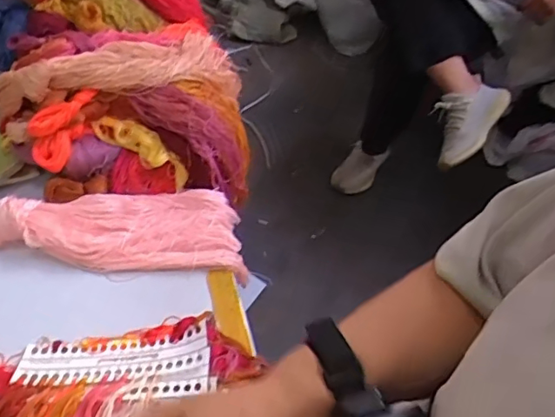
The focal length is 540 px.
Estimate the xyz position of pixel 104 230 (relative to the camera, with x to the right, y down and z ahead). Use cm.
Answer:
(-27.4, 3.4, 84.4)

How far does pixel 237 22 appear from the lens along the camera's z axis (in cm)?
257.0

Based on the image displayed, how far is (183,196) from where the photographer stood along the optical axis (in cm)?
89.2

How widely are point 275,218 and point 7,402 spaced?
1283mm

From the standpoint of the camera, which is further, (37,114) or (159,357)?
(37,114)

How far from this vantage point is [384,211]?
2.08 meters

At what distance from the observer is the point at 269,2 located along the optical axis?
2.69 meters

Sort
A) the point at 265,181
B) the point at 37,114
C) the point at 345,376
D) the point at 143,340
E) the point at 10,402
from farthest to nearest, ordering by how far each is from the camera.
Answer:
1. the point at 265,181
2. the point at 37,114
3. the point at 143,340
4. the point at 10,402
5. the point at 345,376

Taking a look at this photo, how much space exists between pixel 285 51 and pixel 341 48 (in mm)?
311

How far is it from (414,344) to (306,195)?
5.166ft

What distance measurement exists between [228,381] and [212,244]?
0.24 metres

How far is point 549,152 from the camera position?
212.0 cm

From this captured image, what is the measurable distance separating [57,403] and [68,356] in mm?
77

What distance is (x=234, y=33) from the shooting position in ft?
8.36

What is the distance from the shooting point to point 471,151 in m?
1.49

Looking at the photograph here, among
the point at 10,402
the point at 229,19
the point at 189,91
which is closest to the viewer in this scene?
the point at 10,402

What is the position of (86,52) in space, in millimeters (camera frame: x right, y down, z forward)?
(-302, -246, 837)

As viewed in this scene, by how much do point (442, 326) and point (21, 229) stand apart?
64.7 cm

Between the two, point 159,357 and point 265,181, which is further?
point 265,181

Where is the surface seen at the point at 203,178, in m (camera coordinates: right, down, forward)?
(-0.125, -0.051, 0.899)

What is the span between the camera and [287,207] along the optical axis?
1.92 m

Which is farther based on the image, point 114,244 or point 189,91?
point 189,91

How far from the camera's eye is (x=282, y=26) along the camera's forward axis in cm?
269.6
